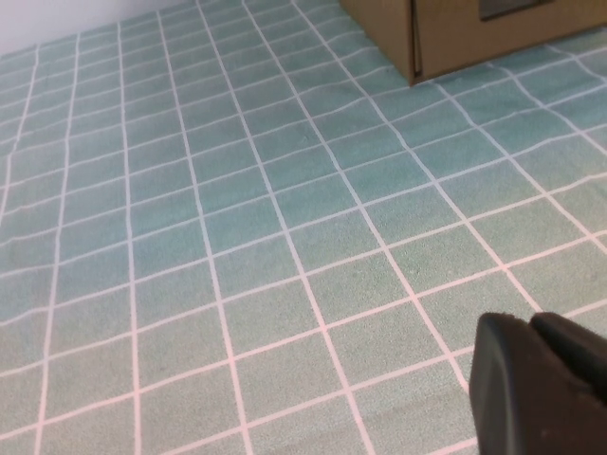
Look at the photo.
camera depth of the desk @ (236, 237):
0.343 m
camera depth of the spot at (177, 188):
0.392 m
camera depth of the spot at (385, 335):
0.271 m
camera depth of the spot at (514, 117):
0.375 m
camera depth of the spot at (500, 204):
0.321 m
